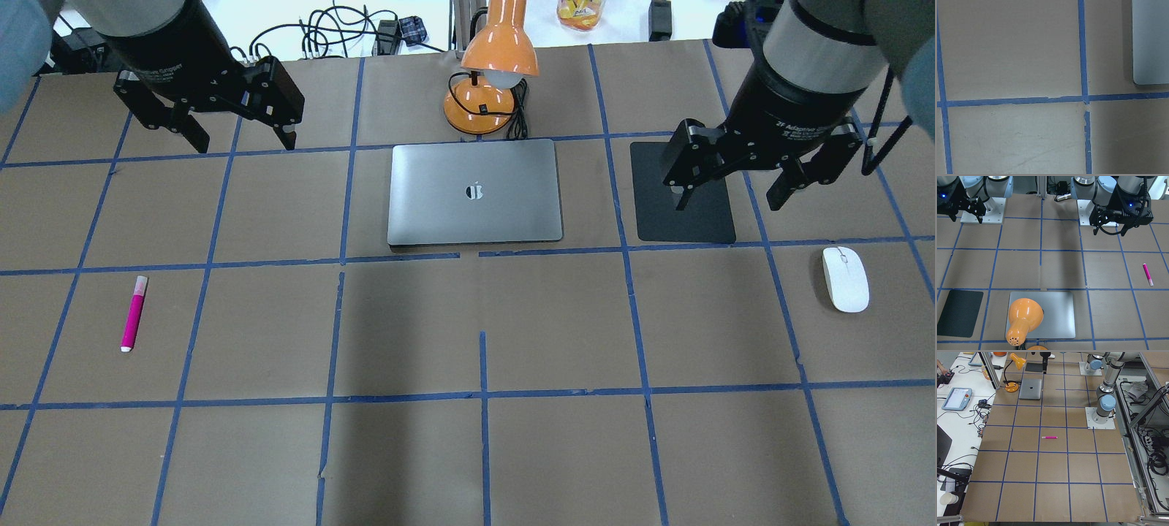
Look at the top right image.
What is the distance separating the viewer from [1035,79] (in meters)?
0.523

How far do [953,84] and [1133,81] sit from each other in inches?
11.91

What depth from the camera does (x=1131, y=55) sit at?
0.505m

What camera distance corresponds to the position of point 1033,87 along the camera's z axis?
1.720 ft

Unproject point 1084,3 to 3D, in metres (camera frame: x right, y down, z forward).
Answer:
(0.052, -0.136, 0.512)

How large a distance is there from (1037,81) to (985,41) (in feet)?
0.353

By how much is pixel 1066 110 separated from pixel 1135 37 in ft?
0.538

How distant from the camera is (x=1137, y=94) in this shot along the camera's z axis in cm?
50.5

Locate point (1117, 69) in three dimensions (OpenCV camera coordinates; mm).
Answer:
(108, -29, 508)

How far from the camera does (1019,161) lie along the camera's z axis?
20.85 inches

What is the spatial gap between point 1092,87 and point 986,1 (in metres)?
0.220

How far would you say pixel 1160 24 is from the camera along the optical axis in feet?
1.608

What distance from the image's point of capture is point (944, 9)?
1.764 feet

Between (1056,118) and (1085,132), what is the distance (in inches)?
2.10

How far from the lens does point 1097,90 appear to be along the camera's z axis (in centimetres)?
51.2

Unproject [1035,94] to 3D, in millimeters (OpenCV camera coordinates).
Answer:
(-30, 13, 524)

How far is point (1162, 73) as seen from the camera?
0.490 metres

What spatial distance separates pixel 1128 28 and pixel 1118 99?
0.117m
